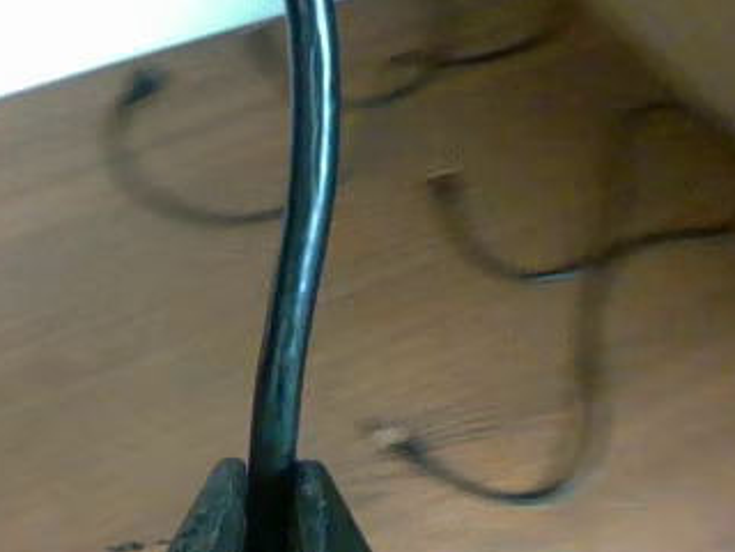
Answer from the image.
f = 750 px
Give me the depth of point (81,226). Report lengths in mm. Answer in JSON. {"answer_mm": 531}
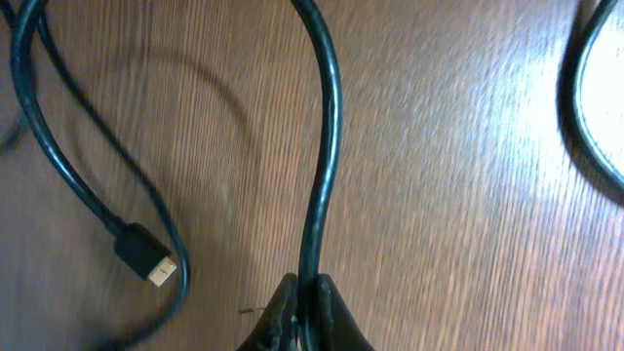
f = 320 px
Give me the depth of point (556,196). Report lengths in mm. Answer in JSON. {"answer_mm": 149}
